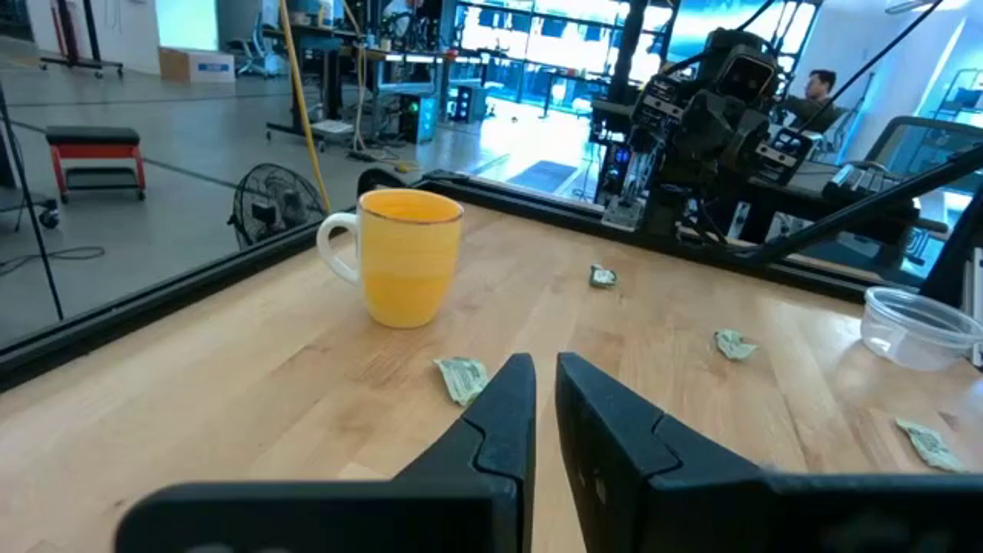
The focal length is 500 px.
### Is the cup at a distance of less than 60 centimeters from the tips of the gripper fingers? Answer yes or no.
yes

